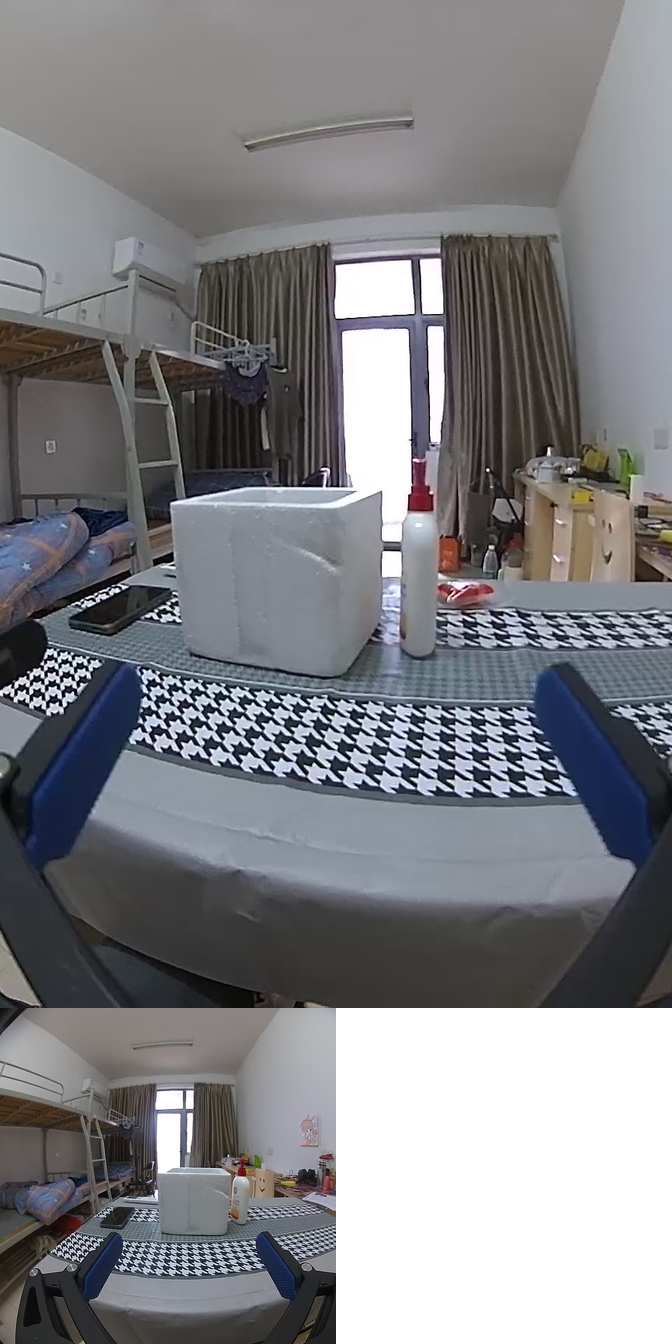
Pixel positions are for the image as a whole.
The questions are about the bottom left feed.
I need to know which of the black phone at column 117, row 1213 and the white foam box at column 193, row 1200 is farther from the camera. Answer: black phone
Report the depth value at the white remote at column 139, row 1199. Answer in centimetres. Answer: 64.5
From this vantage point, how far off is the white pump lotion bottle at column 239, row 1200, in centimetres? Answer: 44.7
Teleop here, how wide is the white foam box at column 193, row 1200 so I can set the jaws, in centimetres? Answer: 17.4
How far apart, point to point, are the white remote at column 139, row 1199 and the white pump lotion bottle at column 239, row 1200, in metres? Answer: 0.402
